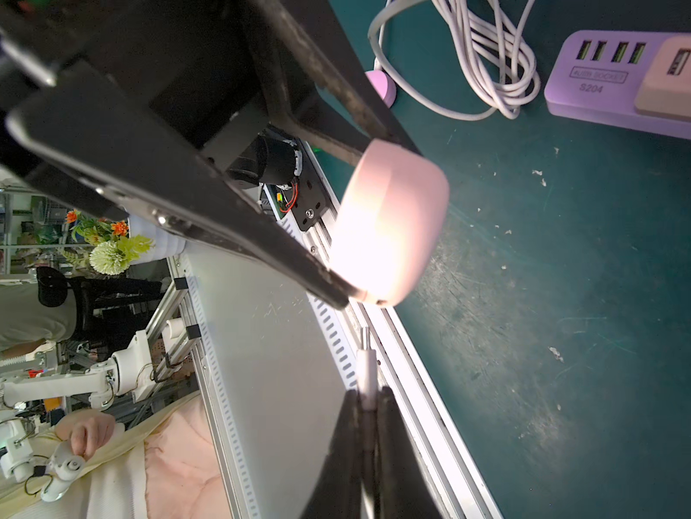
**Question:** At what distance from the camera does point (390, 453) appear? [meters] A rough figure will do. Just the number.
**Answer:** 0.07

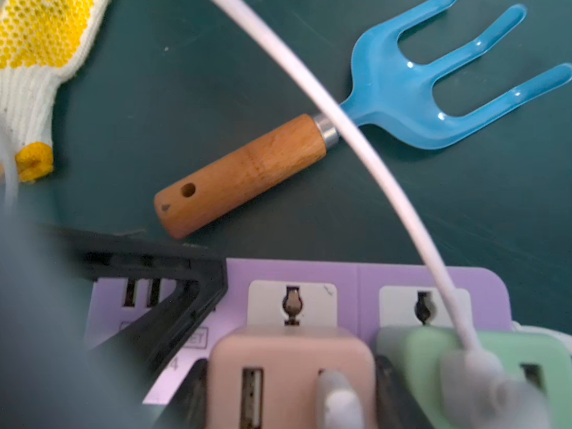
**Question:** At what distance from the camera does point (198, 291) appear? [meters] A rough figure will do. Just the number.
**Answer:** 0.12

